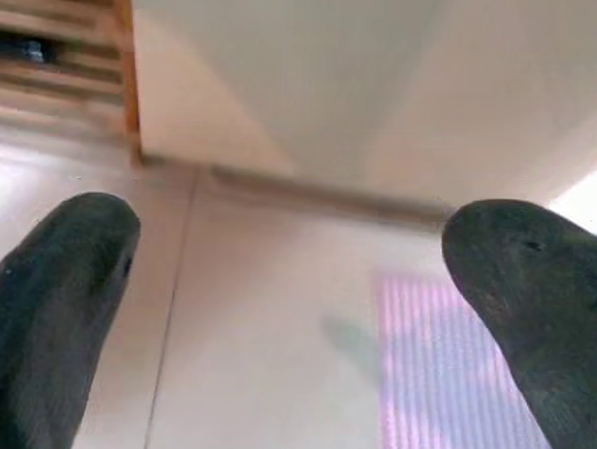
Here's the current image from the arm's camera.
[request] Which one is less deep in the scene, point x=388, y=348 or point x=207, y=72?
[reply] point x=207, y=72
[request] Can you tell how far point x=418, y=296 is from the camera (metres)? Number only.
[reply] 0.790
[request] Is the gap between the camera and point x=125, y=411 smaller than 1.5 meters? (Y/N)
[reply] Y
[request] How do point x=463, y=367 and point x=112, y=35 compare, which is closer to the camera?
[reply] point x=112, y=35
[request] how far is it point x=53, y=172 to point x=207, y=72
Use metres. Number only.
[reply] 0.378
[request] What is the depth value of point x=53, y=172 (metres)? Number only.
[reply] 0.780
